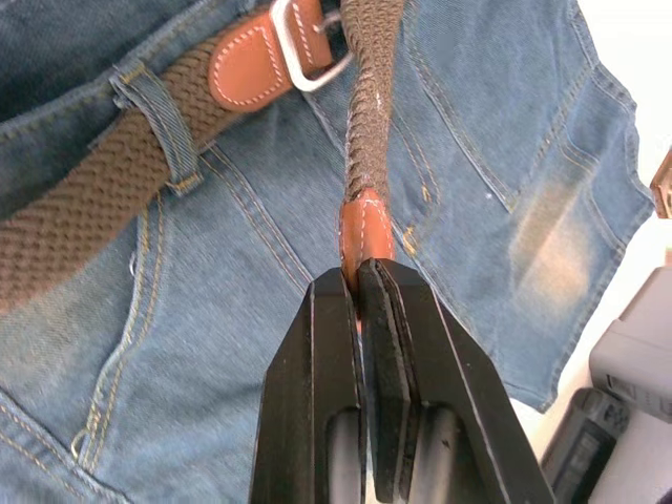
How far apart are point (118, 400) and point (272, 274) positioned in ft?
0.25

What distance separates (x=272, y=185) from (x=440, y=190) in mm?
107

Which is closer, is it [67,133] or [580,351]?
[67,133]

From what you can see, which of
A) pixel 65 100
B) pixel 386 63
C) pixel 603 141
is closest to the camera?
pixel 65 100

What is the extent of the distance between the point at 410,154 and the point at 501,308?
14.8cm

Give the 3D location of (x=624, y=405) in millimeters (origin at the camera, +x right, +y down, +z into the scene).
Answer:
(309, 168, 437)

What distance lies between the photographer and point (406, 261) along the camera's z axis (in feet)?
0.76

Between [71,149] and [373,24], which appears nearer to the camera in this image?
[71,149]

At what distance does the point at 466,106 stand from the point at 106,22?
186 millimetres

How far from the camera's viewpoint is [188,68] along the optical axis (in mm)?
132

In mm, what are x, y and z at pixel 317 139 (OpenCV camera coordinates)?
(-8, -48, 180)

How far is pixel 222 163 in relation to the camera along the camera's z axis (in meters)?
0.16

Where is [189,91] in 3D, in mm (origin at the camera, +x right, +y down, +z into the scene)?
(-48, -51, 133)

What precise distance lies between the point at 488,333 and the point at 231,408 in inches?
7.58

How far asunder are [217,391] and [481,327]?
0.19 metres

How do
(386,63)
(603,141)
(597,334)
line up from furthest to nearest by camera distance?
1. (597,334)
2. (603,141)
3. (386,63)

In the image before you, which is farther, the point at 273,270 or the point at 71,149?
the point at 273,270

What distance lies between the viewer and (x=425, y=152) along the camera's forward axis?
0.22m

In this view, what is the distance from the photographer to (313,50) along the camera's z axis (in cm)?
16.0

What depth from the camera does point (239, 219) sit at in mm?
168

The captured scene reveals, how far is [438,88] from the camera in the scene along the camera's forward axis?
0.22 metres

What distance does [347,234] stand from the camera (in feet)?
0.31

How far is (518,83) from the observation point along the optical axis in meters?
0.26
